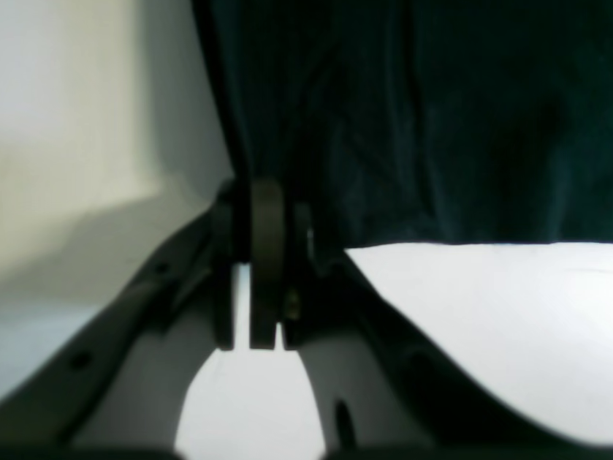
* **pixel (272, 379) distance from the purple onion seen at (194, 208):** not visible
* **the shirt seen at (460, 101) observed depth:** 0.141 metres
